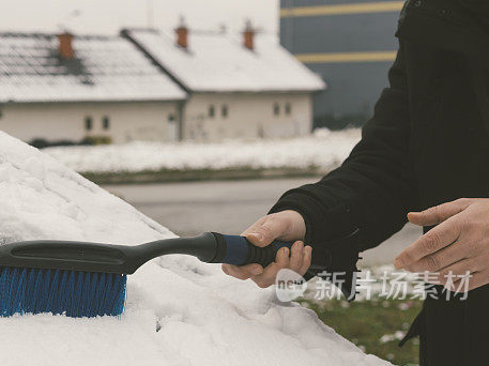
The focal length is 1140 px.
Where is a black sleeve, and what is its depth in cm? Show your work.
Location: (364, 179)
Edge pixels: (327, 241), (402, 48)
Apparent size = sqrt((402 - 327)**2 + (241 - 48)**2) = 207 px
Physical size ~ 35.3 cm
Distance = focal length * physical size / apparent size = 1140 * 35.3 / 207 = 194.4 cm
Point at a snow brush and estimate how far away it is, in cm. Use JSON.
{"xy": [100, 271], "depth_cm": 183.1}
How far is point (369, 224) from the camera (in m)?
1.94
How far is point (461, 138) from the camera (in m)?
1.92
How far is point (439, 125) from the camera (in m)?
1.93
